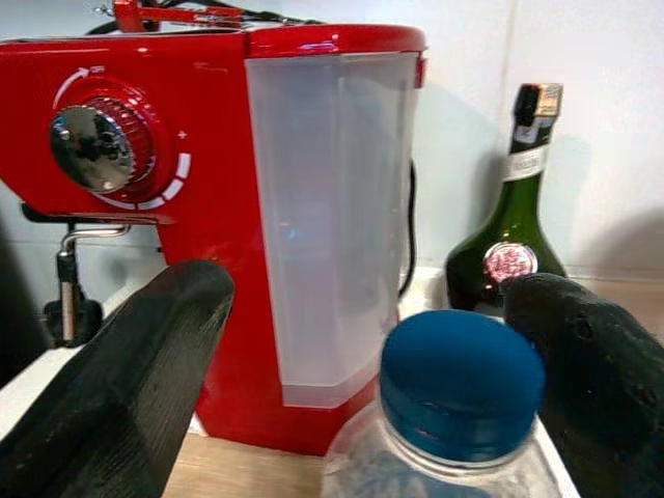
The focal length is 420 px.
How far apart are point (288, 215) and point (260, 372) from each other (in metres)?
0.11

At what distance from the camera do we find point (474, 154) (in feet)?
1.32

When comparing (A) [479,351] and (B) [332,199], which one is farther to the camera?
(B) [332,199]

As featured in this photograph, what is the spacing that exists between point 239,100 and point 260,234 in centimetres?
6.6

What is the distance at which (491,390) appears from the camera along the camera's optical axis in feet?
0.23

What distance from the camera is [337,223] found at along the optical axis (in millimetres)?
211

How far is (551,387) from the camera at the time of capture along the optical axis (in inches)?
3.12

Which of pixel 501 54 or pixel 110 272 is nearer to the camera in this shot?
pixel 501 54

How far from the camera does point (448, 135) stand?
0.40 m

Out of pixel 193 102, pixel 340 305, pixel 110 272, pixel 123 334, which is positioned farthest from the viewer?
pixel 110 272

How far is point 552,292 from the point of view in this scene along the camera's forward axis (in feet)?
0.27

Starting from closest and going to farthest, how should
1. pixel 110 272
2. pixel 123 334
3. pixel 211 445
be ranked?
1. pixel 123 334
2. pixel 211 445
3. pixel 110 272

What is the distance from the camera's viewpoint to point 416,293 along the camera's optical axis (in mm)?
441

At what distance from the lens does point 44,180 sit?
219 millimetres

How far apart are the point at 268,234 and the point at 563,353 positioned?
0.503 ft

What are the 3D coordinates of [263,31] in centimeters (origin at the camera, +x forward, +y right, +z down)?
(18.0, -2.9, -9.1)

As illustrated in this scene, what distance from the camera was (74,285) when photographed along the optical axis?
0.973 ft

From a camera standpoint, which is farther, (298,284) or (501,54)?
(501,54)

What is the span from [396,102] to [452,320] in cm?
16.8

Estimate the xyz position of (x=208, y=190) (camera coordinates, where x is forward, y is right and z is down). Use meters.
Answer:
(0.207, -0.060, -0.026)

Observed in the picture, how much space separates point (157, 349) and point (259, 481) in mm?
249

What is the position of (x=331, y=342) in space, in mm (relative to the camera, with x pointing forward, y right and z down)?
(240, 1, 57)
